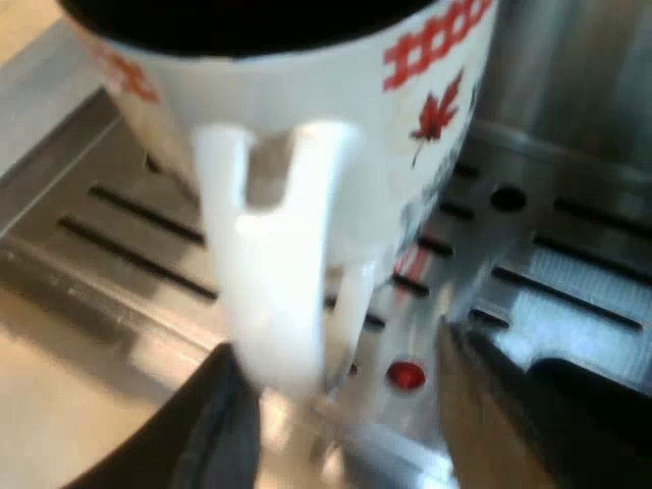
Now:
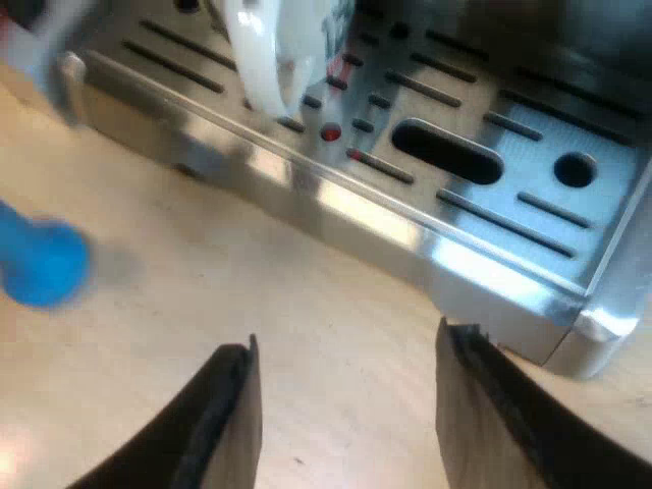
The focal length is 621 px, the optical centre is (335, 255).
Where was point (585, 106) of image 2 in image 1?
out of view
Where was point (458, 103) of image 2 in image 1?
[634, 322]
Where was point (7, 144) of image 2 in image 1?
out of view
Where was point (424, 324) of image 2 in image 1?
out of view
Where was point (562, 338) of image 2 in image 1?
out of view
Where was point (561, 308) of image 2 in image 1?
out of view
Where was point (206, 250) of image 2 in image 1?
out of view
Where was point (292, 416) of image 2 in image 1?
out of view
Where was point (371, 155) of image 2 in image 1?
hidden
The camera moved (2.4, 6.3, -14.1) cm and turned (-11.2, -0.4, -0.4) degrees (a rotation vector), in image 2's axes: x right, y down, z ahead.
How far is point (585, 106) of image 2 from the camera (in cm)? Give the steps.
Match in image 1: out of view, so can't triangulate
Depth by eye ≈ 31.3 cm
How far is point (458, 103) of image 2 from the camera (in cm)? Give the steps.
Match in image 1: (634, 322)
Lens distortion: small
With the camera's turn undone = (634, 322) rotated by (11.2, 0.4, 0.4) degrees = (639, 202)
Disparity in x = 639 - 458 = 181 px
Pixels from centre = 639 - 335 = 304 px
Depth = (focal length × move right - pixels from centre × move ahead) / disparity = (621 × 2.4 - 304 × (-14.1)) / 181 = (1490.4 - (-4286.4)) / 181 = 5776.8 / 181 = 31.9 cm
